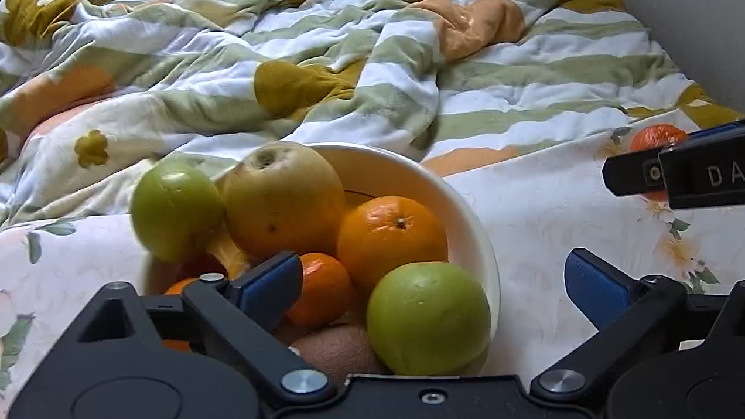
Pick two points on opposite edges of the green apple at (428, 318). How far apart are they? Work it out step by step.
Real span ≈ 5.1 cm
Edges: (366, 318), (490, 318)
Apparent span = 490 - 366 = 124 px
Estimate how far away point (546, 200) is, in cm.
28.9
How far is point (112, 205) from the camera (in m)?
0.494
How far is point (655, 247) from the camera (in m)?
0.258
